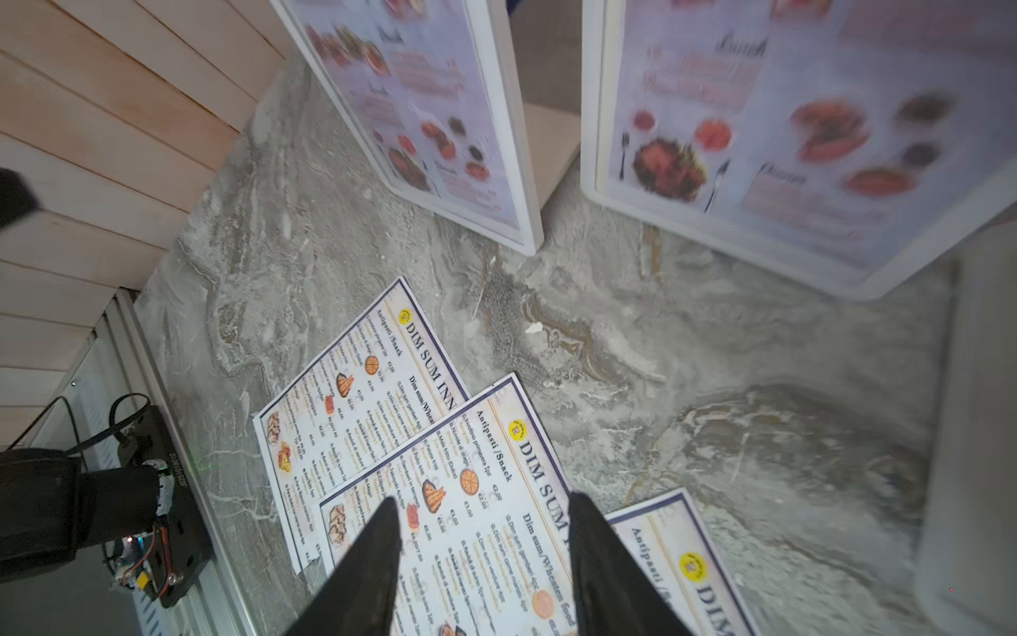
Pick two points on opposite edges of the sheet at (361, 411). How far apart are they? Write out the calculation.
Actual size ≈ 20.8 cm
Edge pixels: (274, 499), (436, 337)
Size in the image = √((436 - 274)² + (499 - 337)²) = 229 px
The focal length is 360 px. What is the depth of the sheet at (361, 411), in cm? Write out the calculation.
Depth = focal length × actual size / size in the image = 360 × 20.8 / 229 = 32.7 cm
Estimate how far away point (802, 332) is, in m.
0.196
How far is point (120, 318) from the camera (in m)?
0.505
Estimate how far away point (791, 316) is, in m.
0.199
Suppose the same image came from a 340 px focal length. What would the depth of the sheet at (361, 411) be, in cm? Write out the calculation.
Depth = focal length × actual size / size in the image = 340 × 20.8 / 229 = 30.9 cm
